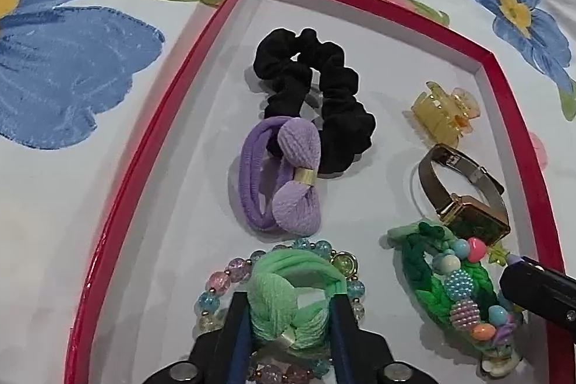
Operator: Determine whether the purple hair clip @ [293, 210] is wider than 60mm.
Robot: nope
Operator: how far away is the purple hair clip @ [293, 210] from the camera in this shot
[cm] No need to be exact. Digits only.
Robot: 14
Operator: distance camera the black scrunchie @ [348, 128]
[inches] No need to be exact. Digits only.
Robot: 7
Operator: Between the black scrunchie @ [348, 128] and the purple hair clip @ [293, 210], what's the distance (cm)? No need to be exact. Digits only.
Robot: 5
